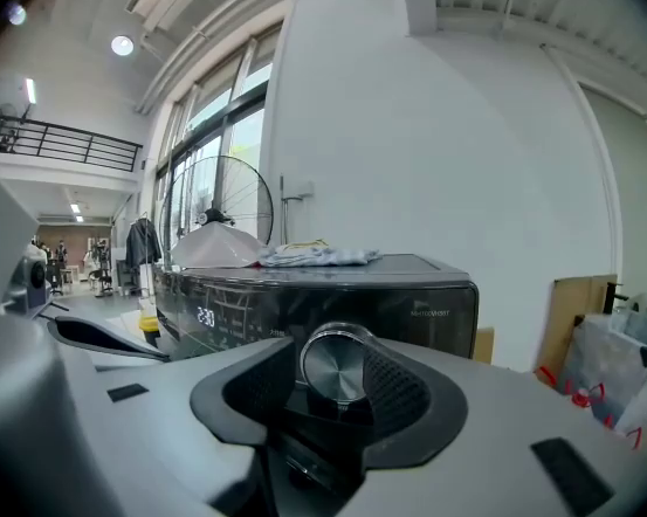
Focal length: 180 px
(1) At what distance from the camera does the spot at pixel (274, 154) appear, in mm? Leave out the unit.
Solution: 1026
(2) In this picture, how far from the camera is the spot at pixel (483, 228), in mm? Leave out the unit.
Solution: 626
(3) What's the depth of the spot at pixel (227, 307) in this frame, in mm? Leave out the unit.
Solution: 183
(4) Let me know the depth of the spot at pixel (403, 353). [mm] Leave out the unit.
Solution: 83
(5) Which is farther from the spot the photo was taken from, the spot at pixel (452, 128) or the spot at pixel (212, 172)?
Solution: spot at pixel (212, 172)
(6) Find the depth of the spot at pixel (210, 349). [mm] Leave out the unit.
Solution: 199
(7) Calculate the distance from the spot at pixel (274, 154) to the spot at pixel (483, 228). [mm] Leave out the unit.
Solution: 1248
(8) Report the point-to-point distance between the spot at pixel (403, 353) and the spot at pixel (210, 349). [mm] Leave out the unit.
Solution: 233
